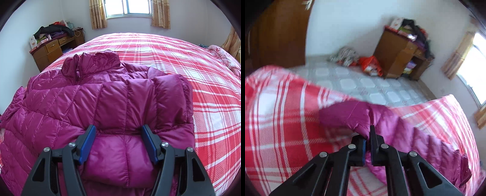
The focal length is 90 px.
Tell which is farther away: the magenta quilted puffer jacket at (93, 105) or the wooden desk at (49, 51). the wooden desk
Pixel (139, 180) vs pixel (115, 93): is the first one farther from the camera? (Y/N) N
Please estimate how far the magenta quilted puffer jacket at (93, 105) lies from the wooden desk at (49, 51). 156.1 cm
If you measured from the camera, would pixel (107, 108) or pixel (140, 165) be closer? pixel (140, 165)
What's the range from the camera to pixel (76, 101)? 13.3 cm
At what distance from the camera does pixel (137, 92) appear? 13.0 cm
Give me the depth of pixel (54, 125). 10.9 cm
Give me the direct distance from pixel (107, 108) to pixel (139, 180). 9.8 cm
